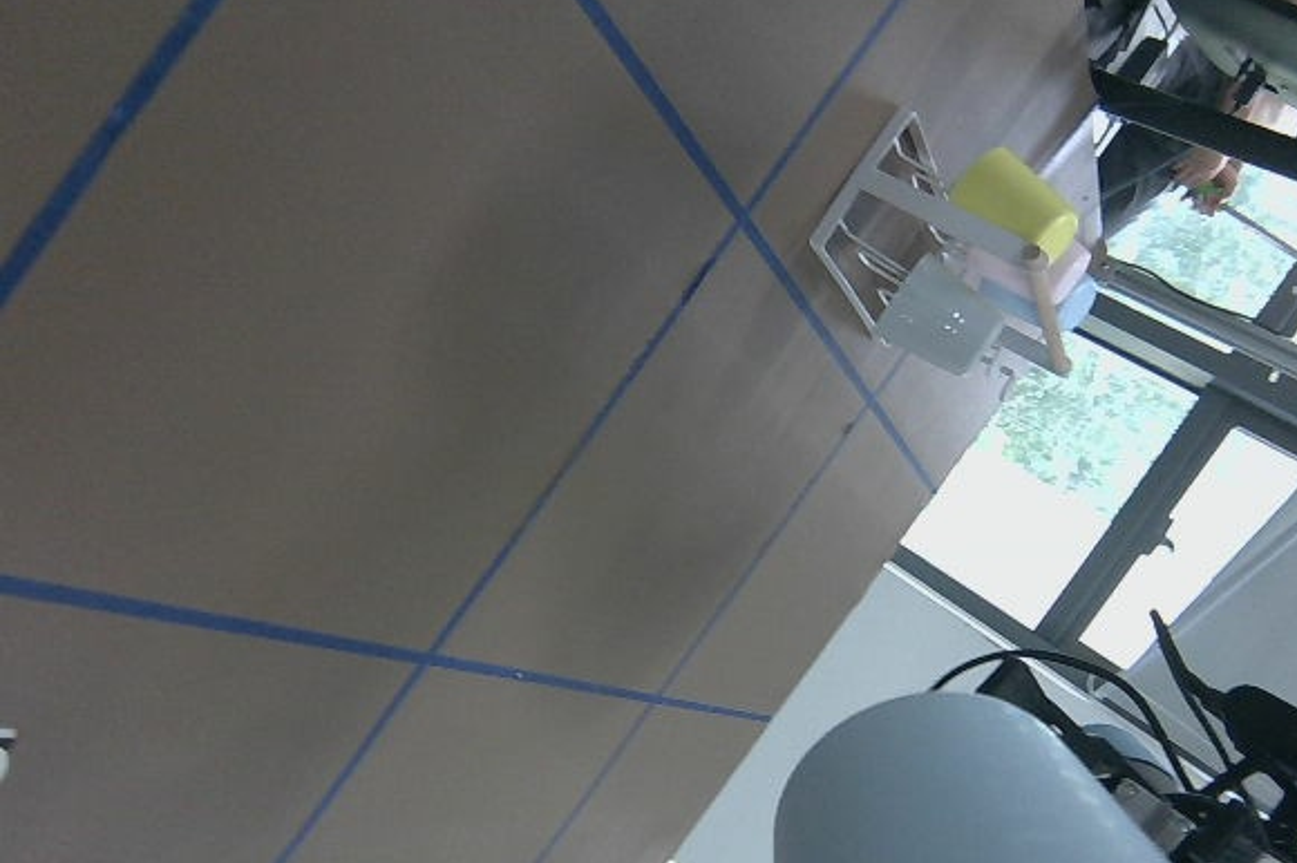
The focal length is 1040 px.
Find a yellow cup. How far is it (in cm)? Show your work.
Location: (996, 188)
Endpoints: (968, 169), (1075, 233)
Size in the image = √((1075 - 968)² + (233 - 169)²) = 125 px
Real size ≈ 9.7 cm
Distance = focal length × real size / size in the image = 1040 × 9.7 / 125 = 80.7 cm
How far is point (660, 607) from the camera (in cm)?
100.3
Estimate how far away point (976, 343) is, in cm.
80.3
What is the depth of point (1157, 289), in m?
1.396
